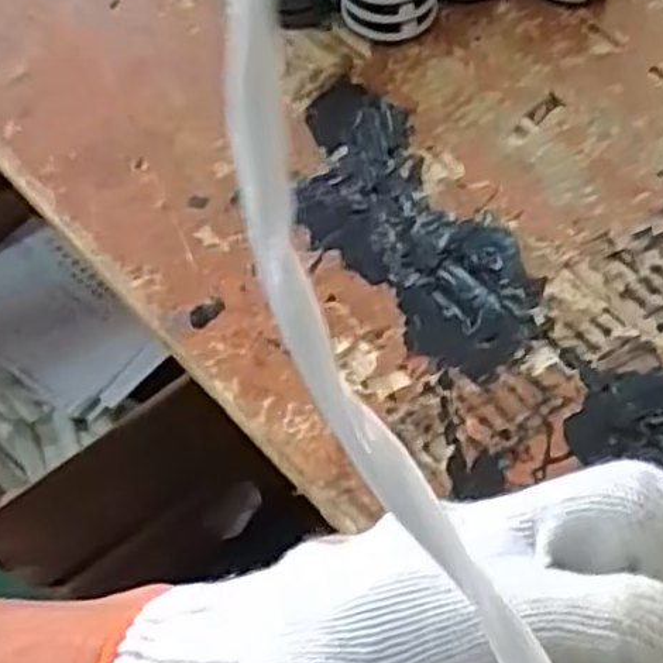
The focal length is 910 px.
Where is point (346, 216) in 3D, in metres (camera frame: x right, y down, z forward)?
(0.008, -0.055, 0.446)

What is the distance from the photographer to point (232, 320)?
1.378 feet

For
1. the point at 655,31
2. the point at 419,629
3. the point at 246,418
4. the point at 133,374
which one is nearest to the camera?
the point at 419,629

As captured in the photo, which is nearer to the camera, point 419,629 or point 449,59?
point 419,629

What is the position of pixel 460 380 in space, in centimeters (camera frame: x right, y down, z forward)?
(5.6, 2.1, 38.7)

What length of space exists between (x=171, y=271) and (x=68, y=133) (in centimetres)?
10.3

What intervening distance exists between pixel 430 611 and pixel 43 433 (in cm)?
87.9

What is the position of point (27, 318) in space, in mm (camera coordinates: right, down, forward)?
(-315, -12, 1027)

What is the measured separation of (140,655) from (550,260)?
0.264 m

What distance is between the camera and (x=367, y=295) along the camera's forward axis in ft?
1.372

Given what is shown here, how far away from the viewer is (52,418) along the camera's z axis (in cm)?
99.7

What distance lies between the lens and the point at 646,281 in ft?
1.330

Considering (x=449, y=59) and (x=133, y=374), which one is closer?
(x=449, y=59)

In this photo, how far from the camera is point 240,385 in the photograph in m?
0.404

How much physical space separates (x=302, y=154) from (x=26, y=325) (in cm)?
63.8

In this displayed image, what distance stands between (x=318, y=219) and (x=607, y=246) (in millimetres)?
139

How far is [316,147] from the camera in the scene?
1.539 feet

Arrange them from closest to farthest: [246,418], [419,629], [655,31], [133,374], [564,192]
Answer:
[419,629]
[246,418]
[564,192]
[655,31]
[133,374]

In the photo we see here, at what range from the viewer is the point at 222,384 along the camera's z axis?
15.98 inches

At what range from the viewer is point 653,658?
0.568 ft

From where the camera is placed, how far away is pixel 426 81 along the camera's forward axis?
48.2 cm

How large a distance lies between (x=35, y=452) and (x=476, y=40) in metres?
0.692
